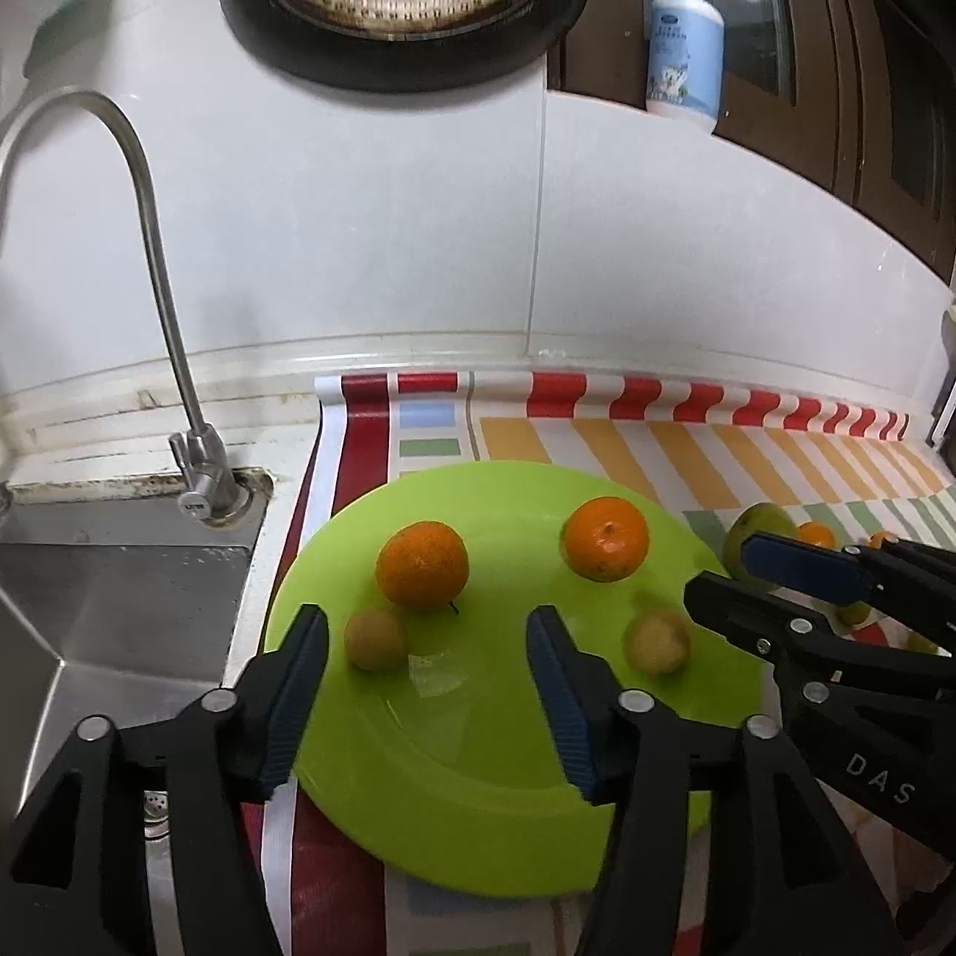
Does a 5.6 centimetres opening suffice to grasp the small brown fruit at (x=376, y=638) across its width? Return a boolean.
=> True
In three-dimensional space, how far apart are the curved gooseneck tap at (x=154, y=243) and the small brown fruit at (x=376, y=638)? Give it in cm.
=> Straight line: 21.5 centimetres.
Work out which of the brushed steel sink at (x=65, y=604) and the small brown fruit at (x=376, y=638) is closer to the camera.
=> I'd say the small brown fruit.
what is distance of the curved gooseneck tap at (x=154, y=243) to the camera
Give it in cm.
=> Close to 16.7 centimetres.
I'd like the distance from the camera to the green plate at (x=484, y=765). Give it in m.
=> Roughly 0.147 metres from the viewpoint.
